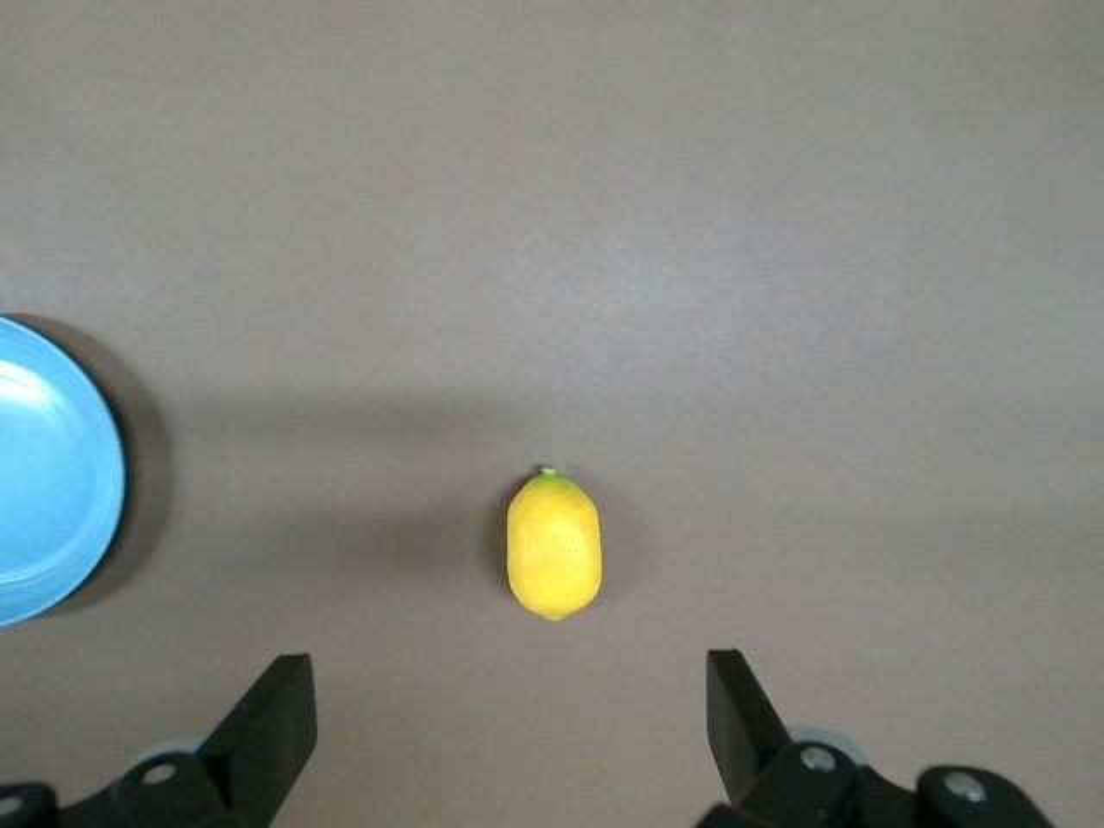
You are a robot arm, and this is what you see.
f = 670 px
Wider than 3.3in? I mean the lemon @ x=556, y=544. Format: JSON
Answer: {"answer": false}
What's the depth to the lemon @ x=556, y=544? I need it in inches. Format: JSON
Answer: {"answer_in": 15.0}
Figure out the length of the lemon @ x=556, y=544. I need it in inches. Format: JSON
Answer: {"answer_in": 3.6}
